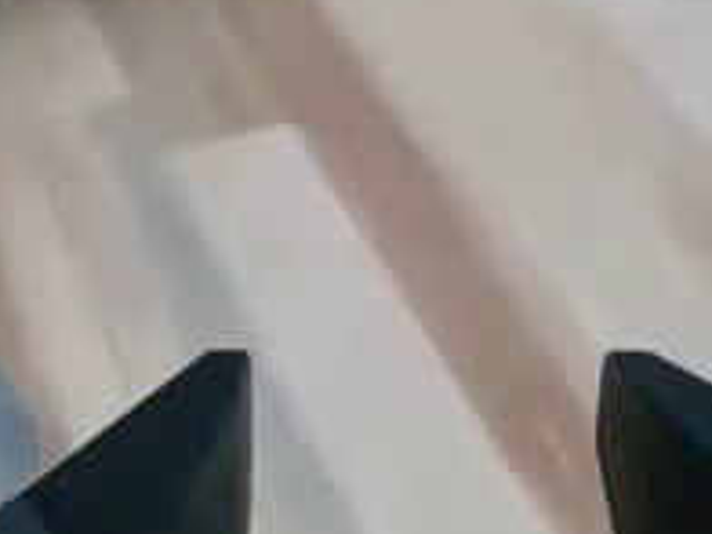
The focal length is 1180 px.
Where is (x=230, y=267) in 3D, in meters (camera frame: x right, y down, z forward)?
(-0.037, 0.000, 0.341)

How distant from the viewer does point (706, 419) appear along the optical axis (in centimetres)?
8.9

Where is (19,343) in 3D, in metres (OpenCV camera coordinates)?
(-0.090, 0.020, 0.314)

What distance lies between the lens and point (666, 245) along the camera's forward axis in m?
0.366

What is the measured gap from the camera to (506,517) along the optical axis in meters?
0.297

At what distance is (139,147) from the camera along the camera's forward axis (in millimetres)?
368

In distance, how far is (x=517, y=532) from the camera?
0.294m

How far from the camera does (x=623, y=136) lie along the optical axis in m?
0.397

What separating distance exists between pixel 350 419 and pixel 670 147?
158 millimetres

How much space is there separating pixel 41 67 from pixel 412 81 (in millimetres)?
125

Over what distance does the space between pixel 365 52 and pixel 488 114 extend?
50mm

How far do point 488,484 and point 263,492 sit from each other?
0.057 m

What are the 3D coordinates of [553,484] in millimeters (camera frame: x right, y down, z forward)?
(50, 55, 305)

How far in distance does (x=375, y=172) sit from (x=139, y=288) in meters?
0.087

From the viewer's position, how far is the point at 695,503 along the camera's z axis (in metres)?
0.087

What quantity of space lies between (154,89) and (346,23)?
77 millimetres

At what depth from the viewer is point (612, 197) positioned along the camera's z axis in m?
0.377

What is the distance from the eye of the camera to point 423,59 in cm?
41.3
